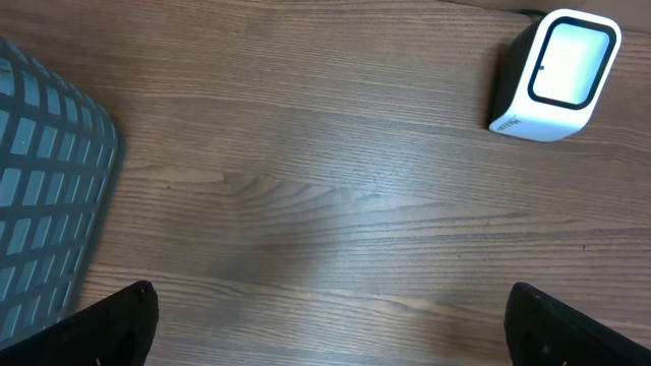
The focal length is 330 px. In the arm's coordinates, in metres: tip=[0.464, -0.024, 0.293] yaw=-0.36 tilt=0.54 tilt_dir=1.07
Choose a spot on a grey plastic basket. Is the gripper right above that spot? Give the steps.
Grey plastic basket: pixel (62, 153)
Where the gripper would land: (305, 232)
Error right in the picture ~ -0.206 m
Error up in the picture ~ 0.072 m
Picture right, in the arm's axes = (cos(yaw), sin(yaw)) = (cos(-0.36), sin(-0.36)) = (0.936, -0.352)
Picture up, in the arm's axes = (-sin(yaw), cos(yaw)) = (0.352, 0.936)
Move = error right * picture right + error up * picture up = -0.206 * (0.936, -0.352) + 0.072 * (0.352, 0.936) = (-0.167, 0.140) m
New position = tip + move = (0.464, -0.024) + (-0.167, 0.140) = (0.297, 0.116) m
Distance to move = sqrt((-0.167)**2 + 0.140**2) = 0.218 m
Lined up (within 0.02 m)? 0.218 >= 0.02, so no
